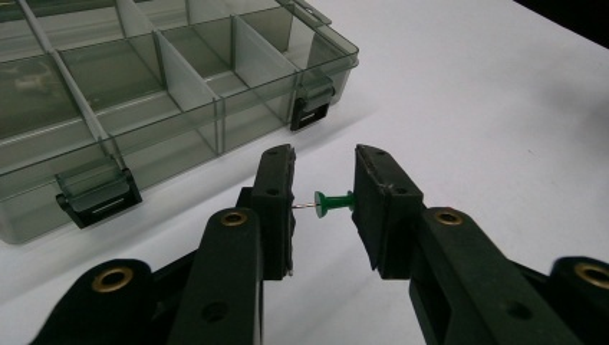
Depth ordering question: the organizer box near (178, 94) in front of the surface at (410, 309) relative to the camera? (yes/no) no
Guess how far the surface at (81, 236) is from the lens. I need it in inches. about 5.3in
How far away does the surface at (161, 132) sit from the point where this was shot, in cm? about 13.1cm
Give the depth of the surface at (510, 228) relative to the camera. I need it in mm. about 185mm
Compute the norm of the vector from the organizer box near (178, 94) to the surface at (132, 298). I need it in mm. about 150mm
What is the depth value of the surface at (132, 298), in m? about 0.053m
